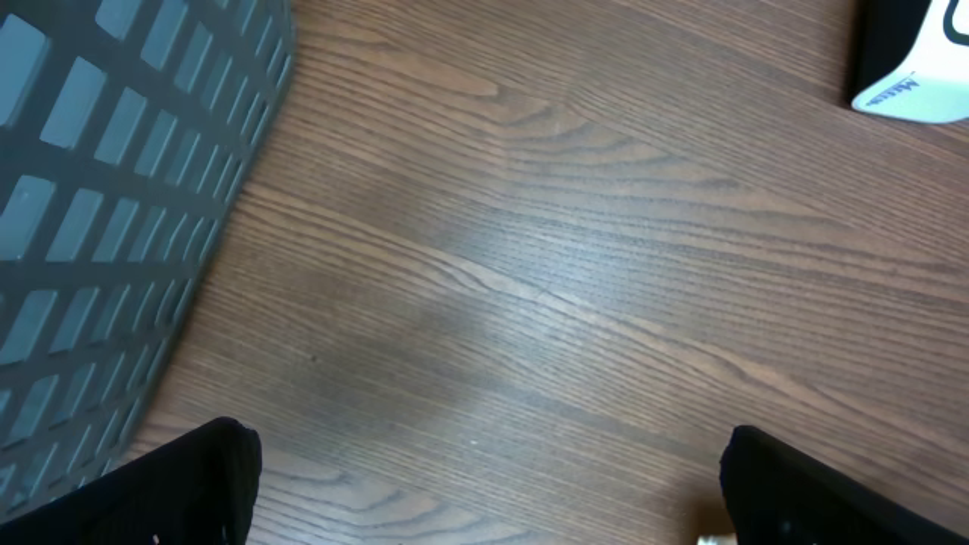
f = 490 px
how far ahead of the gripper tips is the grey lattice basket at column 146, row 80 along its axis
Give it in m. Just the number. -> 0.109
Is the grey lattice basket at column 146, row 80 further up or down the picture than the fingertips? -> up
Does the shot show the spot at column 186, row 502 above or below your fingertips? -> below
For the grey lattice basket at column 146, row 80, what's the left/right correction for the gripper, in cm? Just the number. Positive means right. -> -11.7
